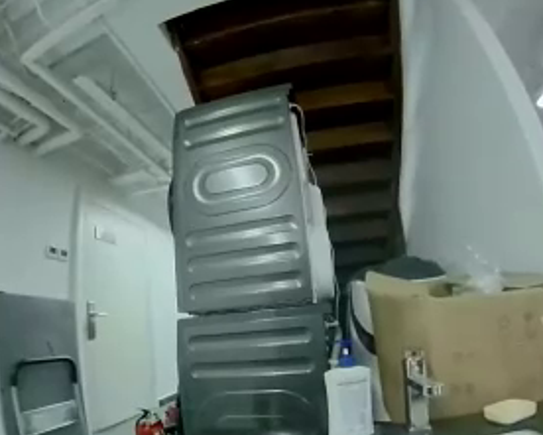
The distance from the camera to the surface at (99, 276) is 2.37 m.
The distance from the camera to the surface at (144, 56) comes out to 1.66 m.
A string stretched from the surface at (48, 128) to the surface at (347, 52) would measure 2.02 m.
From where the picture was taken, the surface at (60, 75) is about 1.63 m away.
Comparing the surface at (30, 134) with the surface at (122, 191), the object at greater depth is the surface at (122, 191).
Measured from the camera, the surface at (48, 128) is 1.84 m away.
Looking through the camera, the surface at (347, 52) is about 1.73 m away.
